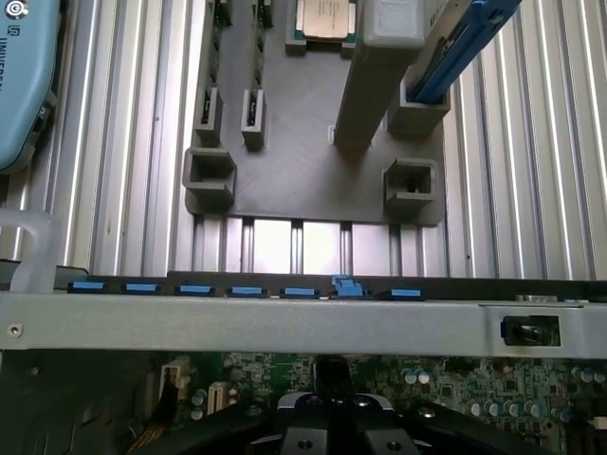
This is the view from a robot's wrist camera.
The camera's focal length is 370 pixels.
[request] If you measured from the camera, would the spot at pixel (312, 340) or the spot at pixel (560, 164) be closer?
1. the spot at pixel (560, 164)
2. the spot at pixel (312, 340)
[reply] 2.
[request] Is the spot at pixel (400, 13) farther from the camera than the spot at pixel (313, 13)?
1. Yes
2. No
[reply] 2.
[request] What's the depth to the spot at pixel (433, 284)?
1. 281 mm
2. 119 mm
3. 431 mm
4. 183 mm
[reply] 1.
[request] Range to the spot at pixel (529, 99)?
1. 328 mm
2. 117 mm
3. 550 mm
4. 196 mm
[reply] 1.
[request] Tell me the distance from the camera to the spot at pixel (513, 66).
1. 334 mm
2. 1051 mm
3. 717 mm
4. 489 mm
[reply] 1.
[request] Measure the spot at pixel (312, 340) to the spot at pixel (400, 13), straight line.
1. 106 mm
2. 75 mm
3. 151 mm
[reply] 3.
